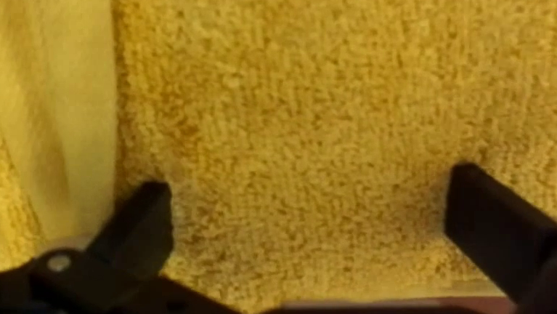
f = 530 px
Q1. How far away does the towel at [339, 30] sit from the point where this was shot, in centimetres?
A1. 14.0

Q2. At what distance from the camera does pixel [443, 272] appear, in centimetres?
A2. 10.1

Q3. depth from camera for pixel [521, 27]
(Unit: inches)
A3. 5.8

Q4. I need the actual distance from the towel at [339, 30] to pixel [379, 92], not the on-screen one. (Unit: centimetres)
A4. 2.1

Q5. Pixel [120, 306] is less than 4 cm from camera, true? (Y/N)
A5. N.

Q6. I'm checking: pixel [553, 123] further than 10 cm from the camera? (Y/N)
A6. Y.

